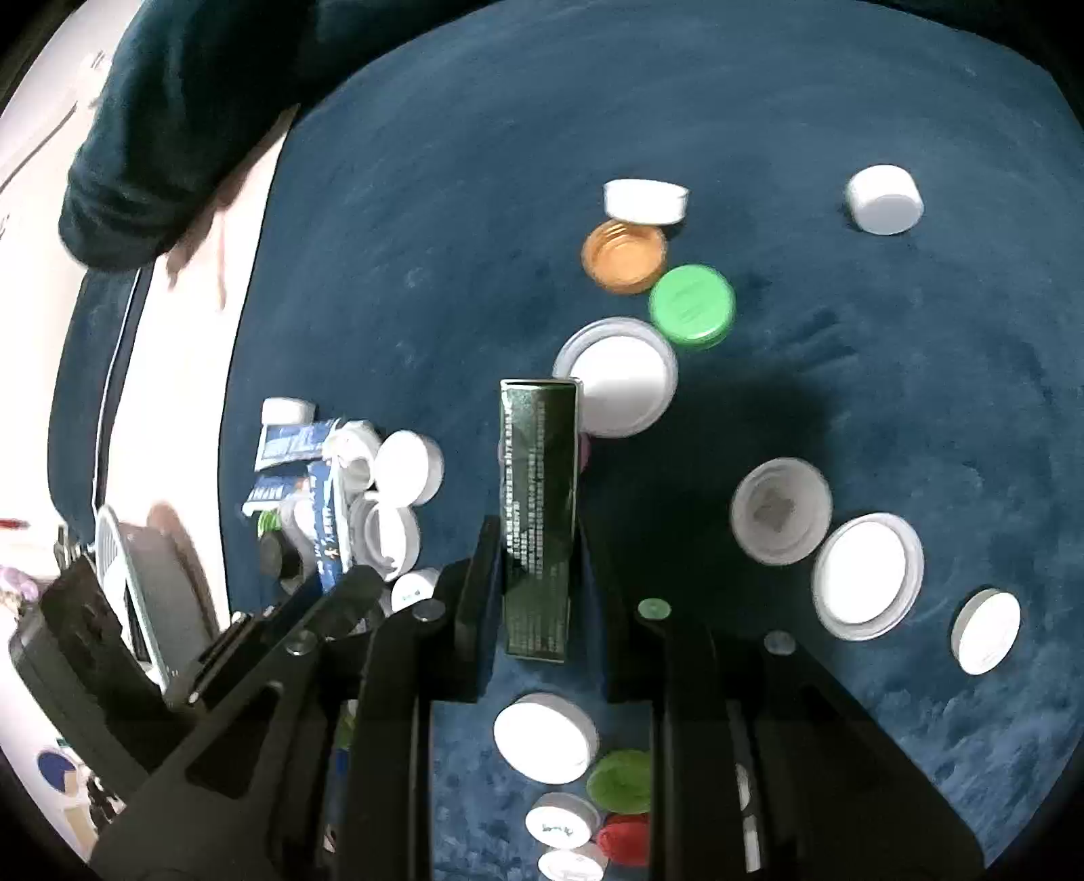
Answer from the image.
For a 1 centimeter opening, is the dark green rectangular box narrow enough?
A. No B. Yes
A.
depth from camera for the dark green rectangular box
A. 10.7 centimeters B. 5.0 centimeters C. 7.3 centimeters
A.
